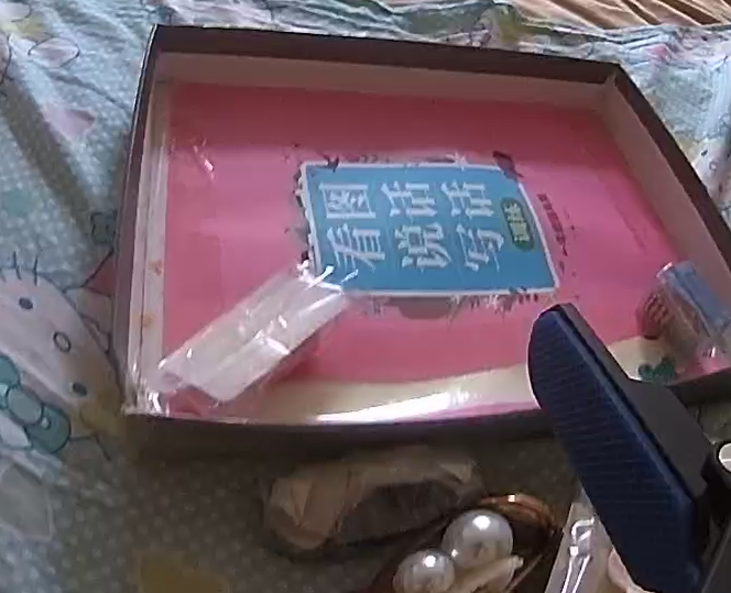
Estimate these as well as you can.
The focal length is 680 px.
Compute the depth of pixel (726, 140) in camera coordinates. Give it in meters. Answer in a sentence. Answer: From the lens, pixel (726, 140) is about 0.426 meters away.
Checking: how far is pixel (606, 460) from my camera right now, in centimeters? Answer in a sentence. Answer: Pixel (606, 460) appears at a camera distance of 9.5 centimeters.
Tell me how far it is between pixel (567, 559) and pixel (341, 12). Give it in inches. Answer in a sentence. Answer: Measured in 3D, the distance from pixel (567, 559) to pixel (341, 12) is 14.7 inches.
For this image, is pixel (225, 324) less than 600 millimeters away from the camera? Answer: yes
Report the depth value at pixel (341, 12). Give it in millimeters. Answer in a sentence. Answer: In camera coordinates, pixel (341, 12) has a depth of 439 millimeters.
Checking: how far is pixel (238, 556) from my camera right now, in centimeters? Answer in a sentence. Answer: Measured from the camera, pixel (238, 556) is 22.4 centimeters away.
